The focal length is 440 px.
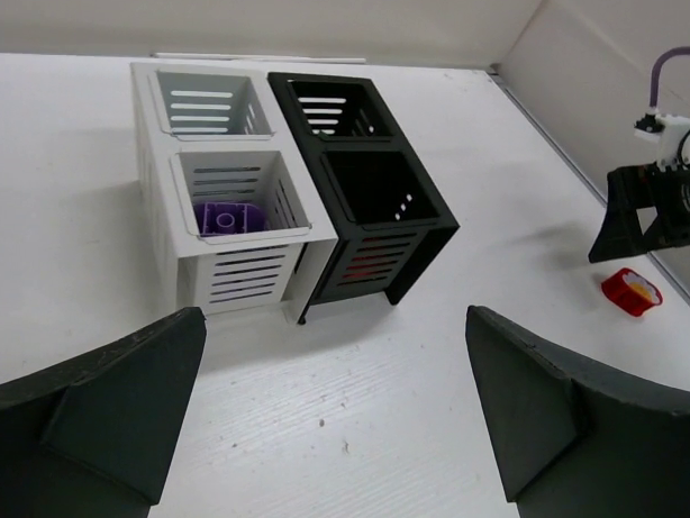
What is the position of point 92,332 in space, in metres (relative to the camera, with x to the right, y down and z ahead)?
(-0.197, 0.057, 0.342)

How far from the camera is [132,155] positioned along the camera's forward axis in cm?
45.5

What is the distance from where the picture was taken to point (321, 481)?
0.330 metres

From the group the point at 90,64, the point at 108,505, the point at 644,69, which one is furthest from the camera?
the point at 644,69

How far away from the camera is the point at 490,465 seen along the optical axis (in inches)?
14.88

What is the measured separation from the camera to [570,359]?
0.094 metres

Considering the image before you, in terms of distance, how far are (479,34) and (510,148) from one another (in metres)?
0.270

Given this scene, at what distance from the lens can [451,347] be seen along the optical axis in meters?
0.439

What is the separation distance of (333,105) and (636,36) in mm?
571

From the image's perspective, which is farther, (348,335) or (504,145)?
(504,145)

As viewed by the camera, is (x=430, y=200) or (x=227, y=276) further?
(x=430, y=200)

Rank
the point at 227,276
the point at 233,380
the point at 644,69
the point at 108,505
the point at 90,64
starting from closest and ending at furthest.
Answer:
the point at 108,505
the point at 227,276
the point at 233,380
the point at 90,64
the point at 644,69

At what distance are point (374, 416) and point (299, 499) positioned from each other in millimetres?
91

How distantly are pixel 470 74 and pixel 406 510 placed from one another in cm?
73.7

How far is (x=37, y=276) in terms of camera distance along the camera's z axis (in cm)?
35.4

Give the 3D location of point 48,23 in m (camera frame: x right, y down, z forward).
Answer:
(-0.339, -0.270, 0.508)

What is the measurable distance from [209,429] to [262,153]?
211 millimetres

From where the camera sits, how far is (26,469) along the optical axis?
0.070 metres

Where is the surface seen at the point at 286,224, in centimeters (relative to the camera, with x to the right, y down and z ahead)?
(-4.6, -2.7, 34.5)

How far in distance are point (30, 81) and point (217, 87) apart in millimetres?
252

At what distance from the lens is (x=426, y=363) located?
0.419 m

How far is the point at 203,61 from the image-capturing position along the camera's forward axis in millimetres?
596

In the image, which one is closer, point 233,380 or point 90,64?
point 233,380
